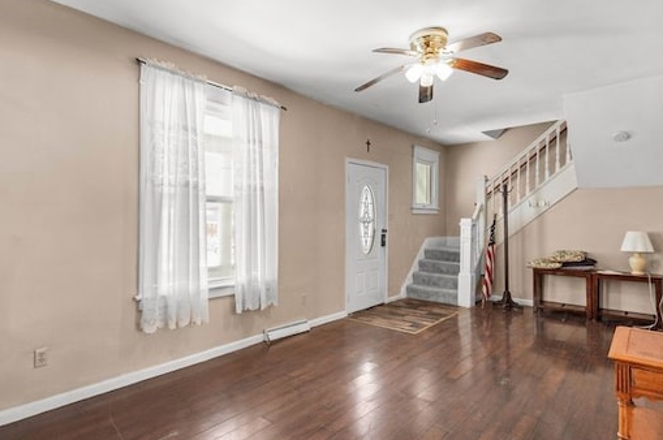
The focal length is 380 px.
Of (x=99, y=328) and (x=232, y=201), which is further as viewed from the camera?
(x=232, y=201)

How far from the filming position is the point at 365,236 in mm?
5533

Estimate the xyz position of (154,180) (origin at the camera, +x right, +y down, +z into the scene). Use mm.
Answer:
(-1420, -320, 3030)

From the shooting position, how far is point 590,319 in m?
4.93

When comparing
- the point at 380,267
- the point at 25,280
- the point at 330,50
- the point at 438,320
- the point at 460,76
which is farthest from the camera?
the point at 380,267

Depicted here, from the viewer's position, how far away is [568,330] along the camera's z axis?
451 cm

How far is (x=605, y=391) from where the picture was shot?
9.54 feet

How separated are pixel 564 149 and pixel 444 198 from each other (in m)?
2.29

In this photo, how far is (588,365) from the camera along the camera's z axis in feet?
11.2

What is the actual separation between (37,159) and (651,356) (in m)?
3.70

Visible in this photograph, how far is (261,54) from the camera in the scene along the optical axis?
3.36 meters

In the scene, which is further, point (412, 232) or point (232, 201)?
point (412, 232)

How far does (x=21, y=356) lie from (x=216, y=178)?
194cm

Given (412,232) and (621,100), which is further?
(412,232)

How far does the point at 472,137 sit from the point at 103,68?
227 inches

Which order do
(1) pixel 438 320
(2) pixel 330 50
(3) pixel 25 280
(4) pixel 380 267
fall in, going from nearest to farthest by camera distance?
(3) pixel 25 280 → (2) pixel 330 50 → (1) pixel 438 320 → (4) pixel 380 267

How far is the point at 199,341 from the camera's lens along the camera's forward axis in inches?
136

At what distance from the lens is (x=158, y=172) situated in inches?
120

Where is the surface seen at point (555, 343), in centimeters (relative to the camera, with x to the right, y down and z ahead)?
(231, 127, 403)

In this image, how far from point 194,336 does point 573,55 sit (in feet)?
13.8

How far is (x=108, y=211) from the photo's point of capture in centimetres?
286

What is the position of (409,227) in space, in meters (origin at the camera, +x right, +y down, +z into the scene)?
(1.30, 0.11, 6.45)

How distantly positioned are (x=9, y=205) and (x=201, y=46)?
186cm
